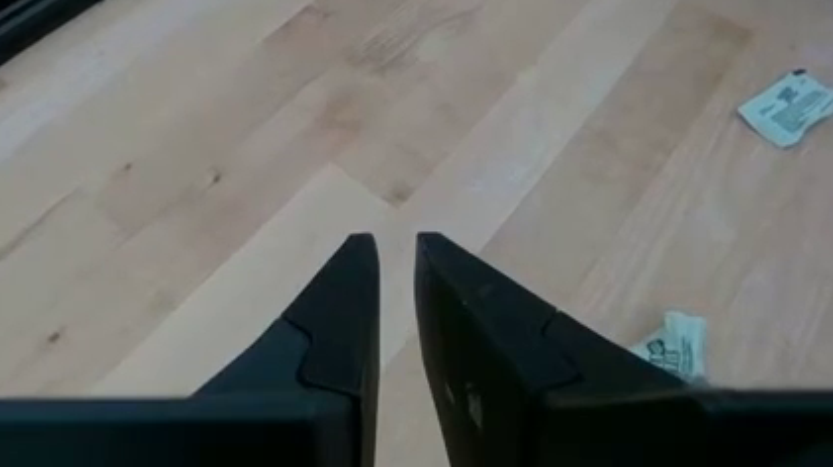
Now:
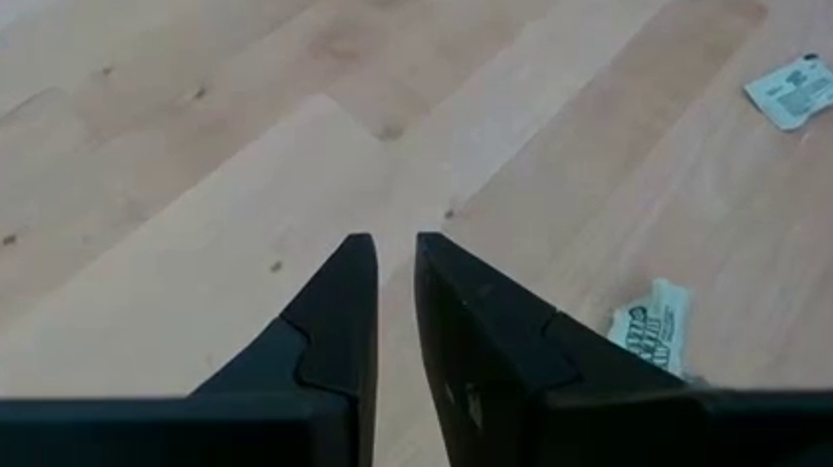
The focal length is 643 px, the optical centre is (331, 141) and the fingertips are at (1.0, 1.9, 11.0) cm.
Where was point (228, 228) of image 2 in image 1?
[253, 306]
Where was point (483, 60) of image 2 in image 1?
[480, 114]
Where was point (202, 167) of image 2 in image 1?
[224, 249]
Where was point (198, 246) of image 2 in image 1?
[227, 326]
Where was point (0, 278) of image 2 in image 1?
[50, 372]
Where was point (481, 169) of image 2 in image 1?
[488, 221]
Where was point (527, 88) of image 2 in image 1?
[525, 136]
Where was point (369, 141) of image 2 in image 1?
[378, 205]
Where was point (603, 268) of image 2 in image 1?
[616, 306]
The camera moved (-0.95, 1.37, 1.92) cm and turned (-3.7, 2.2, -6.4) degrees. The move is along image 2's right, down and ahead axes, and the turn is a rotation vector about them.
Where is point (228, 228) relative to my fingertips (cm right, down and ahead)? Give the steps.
Same point in image 1: (253, 306)
Lens distortion: small
With the camera's turn undone = (253, 306) rotated by (3.7, -2.2, 6.4) degrees = (214, 252)
Parallax in y = 252 - 228 = 24 px
Pixels from centre = 252 - 141 = 111 px
Depth = (focal length * move down - pixels from centre * move ahead) / parallax = (643 * 1.37 - 111 * 1.92) / 24 = (880.91 - 213.12) / 24 = 667.79 / 24 = 27.8 cm
Right of the camera = (x - centre x) * depth / focal length = (228 - 331) * 27.8 / 643 = -4.5 cm
Down from the camera = (y - centre y) * depth / focal length = (228 - 141) * 27.8 / 643 = 3.8 cm
Offset = (right, down, depth) - fingertips = (-4.5, 3.8, 27.8) - (1.0, 1.9, 11.0) = (-5.5, 1.9, 16.8) cm
Between the fingers? no
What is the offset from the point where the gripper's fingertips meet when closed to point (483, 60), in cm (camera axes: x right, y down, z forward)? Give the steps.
Same point in image 1: (480, 114)
Lens distortion: small
With the camera's turn undone = (480, 114) rotated by (3.7, -2.2, 6.4) degrees = (459, 88)
Parallax in y = 88 - 60 = 28 px
Pixels from centre = 88 - 141 = -53 px
Depth = (focal length * move down - pixels from centre * move ahead) / parallax = (643 * 1.37 - (-53) * 1.92) / 28 = (880.91 - (-101.76)) / 28 = 982.67 / 28 = 35.1 cm
Right of the camera = (x - centre x) * depth / focal length = (483 - 331) * 35.1 / 643 = 8.3 cm
Down from the camera = (y - centre y) * depth / focal length = (60 - 141) * 35.1 / 643 = -4.4 cm
Offset = (right, down, depth) - fingertips = (8.3, -4.4, 35.1) - (1.0, 1.9, 11.0) = (7.3, -6.3, 24.1) cm
Between the fingers? no
